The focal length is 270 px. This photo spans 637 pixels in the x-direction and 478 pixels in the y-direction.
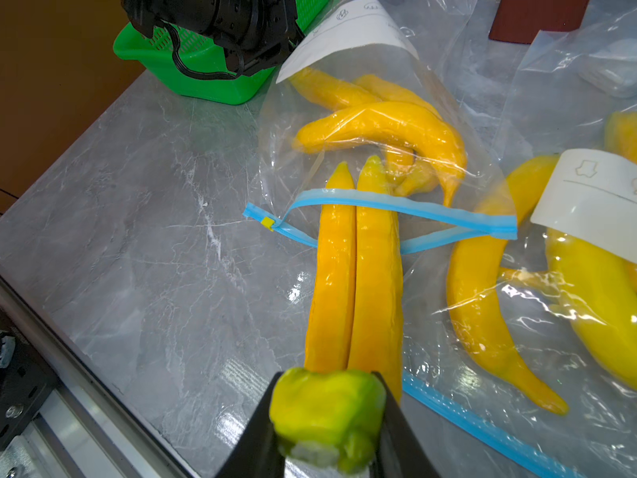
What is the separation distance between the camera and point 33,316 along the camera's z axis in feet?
1.153

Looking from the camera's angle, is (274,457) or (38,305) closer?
(274,457)

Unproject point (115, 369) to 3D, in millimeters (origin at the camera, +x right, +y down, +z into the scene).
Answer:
(-207, 124, 284)

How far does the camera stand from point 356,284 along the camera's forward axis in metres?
0.154

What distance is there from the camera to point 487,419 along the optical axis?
0.181 metres

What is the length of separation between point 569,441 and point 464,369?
6.5 centimetres

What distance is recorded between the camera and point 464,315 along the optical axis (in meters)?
0.191

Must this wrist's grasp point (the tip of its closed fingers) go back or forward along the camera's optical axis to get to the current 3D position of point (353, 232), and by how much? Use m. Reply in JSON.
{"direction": "forward", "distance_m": 0.079}

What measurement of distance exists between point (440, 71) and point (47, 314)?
57.6 cm

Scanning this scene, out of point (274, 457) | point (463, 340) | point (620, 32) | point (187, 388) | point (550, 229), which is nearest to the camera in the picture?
point (274, 457)

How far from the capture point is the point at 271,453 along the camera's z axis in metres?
0.069

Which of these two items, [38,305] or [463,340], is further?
[38,305]

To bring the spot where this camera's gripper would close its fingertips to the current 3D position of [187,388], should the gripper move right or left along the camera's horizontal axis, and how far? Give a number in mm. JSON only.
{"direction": "left", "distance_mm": 123}

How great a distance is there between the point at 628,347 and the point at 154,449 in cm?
34.3

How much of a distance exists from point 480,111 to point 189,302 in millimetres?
379

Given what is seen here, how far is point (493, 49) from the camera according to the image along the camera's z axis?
333 millimetres

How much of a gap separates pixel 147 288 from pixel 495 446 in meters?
0.353

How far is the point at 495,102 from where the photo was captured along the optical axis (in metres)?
0.295

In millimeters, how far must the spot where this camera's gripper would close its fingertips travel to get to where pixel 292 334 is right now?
156

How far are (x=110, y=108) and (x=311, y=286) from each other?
590mm

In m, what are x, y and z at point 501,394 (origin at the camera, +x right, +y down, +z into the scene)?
(0.128, 0.101, 0.184)

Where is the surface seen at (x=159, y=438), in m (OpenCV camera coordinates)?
(-0.138, 0.161, 0.241)

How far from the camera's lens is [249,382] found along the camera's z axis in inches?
9.39

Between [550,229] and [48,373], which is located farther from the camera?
[48,373]

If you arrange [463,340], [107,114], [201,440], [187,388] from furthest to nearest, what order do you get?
[107,114] → [187,388] → [201,440] → [463,340]

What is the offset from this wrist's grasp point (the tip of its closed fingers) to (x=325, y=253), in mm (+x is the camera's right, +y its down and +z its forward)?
(1, -40, 77)

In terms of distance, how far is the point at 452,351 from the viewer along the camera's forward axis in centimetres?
20.4
